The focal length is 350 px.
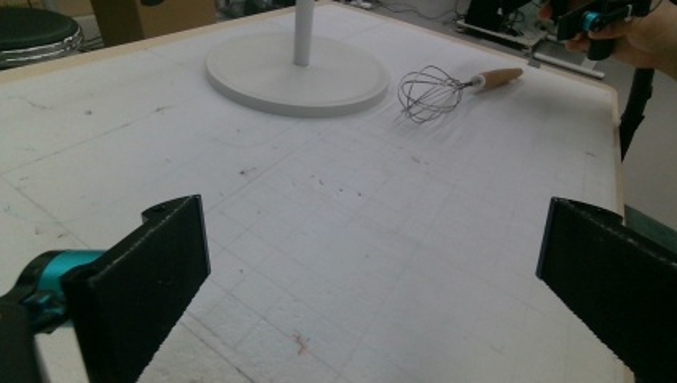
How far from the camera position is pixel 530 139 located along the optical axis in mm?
365

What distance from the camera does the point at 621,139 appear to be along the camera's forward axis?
0.432 metres

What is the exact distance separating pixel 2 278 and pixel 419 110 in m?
0.354

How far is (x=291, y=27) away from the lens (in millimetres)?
533

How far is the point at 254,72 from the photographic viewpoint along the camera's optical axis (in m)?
0.370

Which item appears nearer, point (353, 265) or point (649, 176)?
point (353, 265)

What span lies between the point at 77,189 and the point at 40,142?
0.066 metres

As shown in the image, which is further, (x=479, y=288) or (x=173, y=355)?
(x=479, y=288)

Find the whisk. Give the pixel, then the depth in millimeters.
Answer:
(446, 88), 437 millimeters

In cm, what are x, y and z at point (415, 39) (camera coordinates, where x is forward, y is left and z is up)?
(57.7, -12.9, 25.5)

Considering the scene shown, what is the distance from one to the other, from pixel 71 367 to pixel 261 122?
22.5 cm

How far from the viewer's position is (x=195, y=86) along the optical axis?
13.79 inches

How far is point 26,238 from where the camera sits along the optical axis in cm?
19.2

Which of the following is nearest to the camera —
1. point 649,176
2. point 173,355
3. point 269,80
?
point 173,355

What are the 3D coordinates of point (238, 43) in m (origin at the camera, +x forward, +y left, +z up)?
(0.424, 0.123, 0.182)

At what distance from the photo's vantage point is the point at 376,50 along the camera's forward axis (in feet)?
1.659

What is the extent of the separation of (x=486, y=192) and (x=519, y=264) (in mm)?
72

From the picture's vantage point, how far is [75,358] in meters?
0.149
